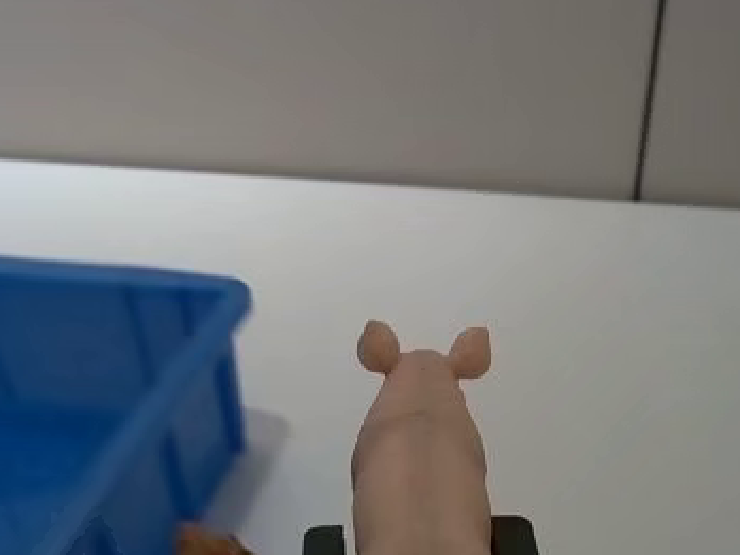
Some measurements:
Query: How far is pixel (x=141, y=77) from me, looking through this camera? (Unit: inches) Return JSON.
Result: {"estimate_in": 23.6}
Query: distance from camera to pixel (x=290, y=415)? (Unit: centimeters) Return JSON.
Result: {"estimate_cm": 37.7}
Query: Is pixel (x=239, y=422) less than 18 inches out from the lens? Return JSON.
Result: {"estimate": true}
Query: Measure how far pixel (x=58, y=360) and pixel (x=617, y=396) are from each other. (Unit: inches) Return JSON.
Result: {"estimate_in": 9.8}
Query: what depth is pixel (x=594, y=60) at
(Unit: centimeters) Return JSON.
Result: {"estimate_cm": 51.9}
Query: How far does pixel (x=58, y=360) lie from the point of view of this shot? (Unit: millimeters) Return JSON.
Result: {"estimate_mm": 361}
